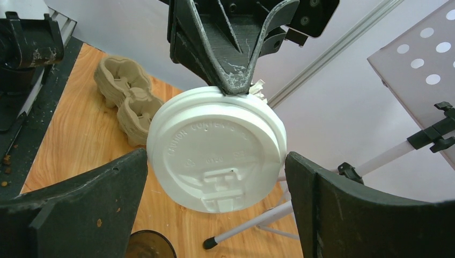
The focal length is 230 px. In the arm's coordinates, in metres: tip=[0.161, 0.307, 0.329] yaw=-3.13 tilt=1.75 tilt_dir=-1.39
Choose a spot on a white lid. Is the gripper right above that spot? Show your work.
White lid: pixel (214, 150)
Spot straight below the gripper: (216, 155)
Gap right in the picture ≈ -0.008 m
Gap up in the picture ≈ -0.010 m, after correcting for the viewing angle (in raw pixels, the point is above the landing spot)
Picture right, in the arm's axes = (cos(yaw), sin(yaw)) = (cos(-3.13), sin(-3.13)) = (-1.000, -0.012)
Picture up, in the arm's axes = (-sin(yaw), cos(yaw)) = (0.012, -1.000)
Move = gap right × picture right + gap up × picture up = -0.008 × (-1.000, -0.012) + (-0.010) × (0.012, -1.000) = (0.008, 0.010) m
Target = tip + move = (0.161, 0.307) + (0.008, 0.010) = (0.169, 0.317) m
Length of the move = √(0.008² + 0.010²) = 0.013 m
Lined up (within 0.02 m)? 0.013 < 0.02, so yes
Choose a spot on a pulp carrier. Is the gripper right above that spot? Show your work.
Pulp carrier: pixel (126, 102)
Spot straight below the gripper: (216, 155)
Gap right in the picture ≈ -0.064 m
Gap up in the picture ≈ 0.291 m
Picture right, in the arm's axes = (cos(yaw), sin(yaw)) = (cos(-3.13), sin(-3.13)) = (-1.000, -0.012)
Picture up, in the arm's axes = (-sin(yaw), cos(yaw)) = (0.012, -1.000)
Move = gap right × picture right + gap up × picture up = -0.064 × (-1.000, -0.012) + 0.291 × (0.012, -1.000) = (0.067, -0.290) m
Target = tip + move = (0.161, 0.307) + (0.067, -0.290) = (0.228, 0.017) m
Length of the move = √(0.067² + (-0.290)²) = 0.298 m
Lined up (within 0.02 m)? 0.298 ≥ 0.02, so no
